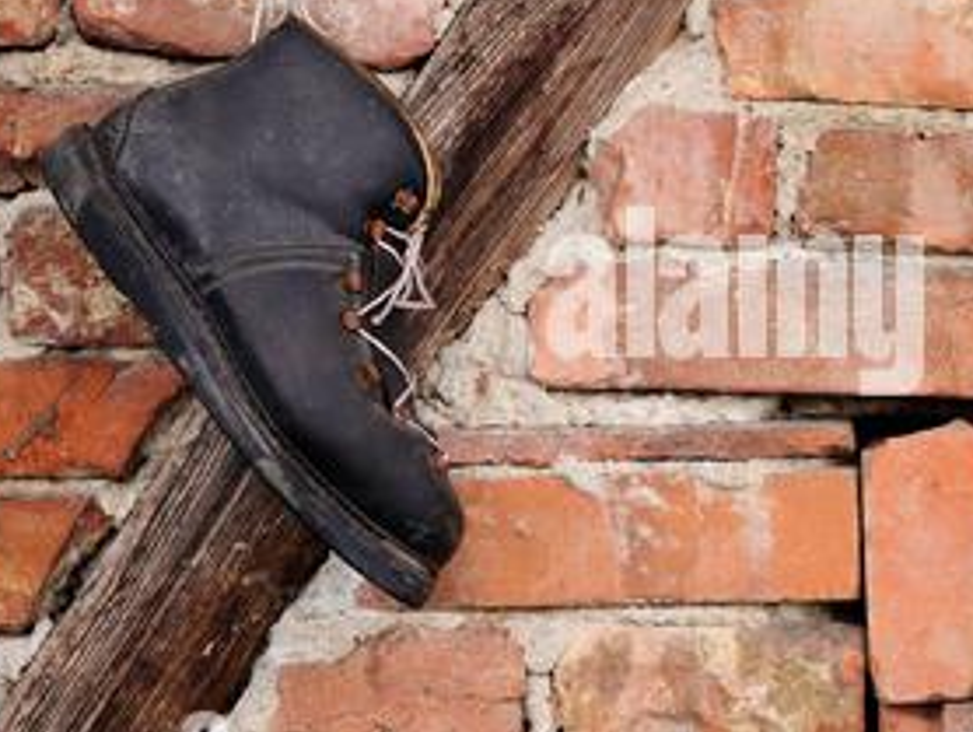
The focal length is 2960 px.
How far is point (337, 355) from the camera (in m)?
1.28
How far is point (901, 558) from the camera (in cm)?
138.3
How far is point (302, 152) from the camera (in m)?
1.29
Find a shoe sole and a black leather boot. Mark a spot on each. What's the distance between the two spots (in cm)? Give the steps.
Shoe sole: at (215, 366), depth ≈ 126.8 cm
Black leather boot: at (281, 278), depth ≈ 127.7 cm
Gap in the image plane ≈ 4.6 cm
Depth gap = 127.7 - 126.8 = 0.9 cm
Straight-line distance = √(gap in the image plane² + depth gap²) = √(4.6² + 0.9²) = 4.7 cm
